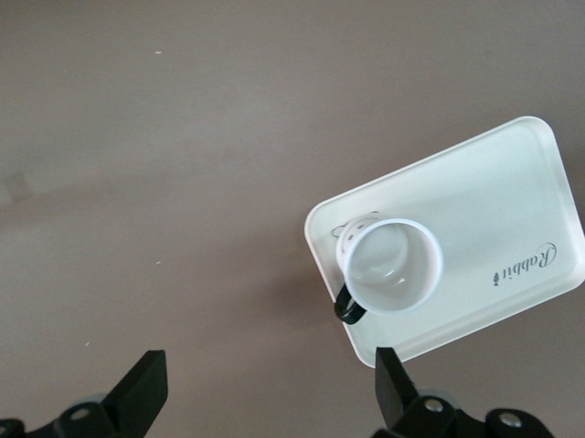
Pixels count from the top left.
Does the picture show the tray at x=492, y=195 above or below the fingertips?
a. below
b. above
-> b.
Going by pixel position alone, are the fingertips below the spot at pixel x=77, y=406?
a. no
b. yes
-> a.
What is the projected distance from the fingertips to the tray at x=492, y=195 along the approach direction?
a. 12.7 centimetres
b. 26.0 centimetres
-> b.
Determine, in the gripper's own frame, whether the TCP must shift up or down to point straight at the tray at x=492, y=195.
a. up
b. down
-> a.
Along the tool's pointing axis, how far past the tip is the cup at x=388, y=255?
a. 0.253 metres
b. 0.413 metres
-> a.
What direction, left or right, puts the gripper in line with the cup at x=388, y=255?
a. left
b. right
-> b.
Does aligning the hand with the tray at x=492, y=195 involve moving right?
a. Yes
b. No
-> a.
